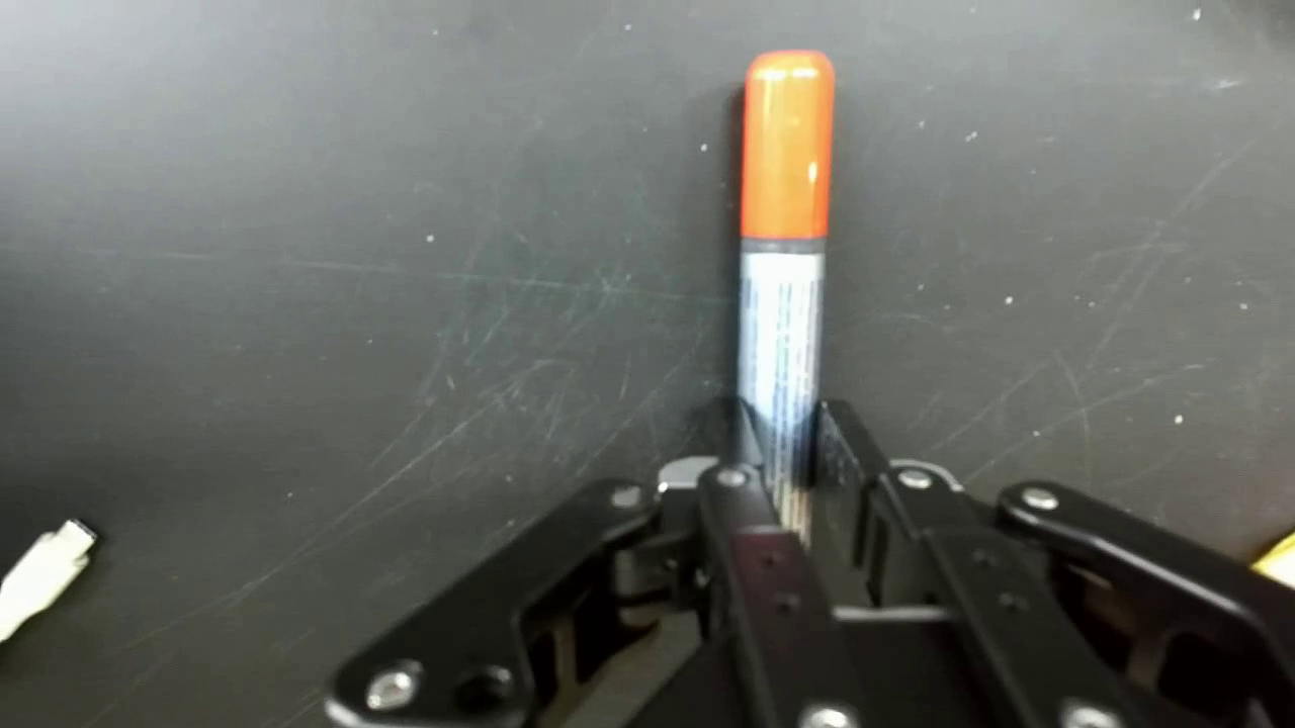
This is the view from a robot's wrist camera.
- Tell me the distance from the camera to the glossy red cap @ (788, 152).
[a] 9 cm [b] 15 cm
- [b]
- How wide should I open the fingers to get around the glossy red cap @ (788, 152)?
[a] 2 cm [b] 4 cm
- [a]
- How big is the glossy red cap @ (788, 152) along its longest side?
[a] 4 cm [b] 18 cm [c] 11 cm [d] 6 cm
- [a]
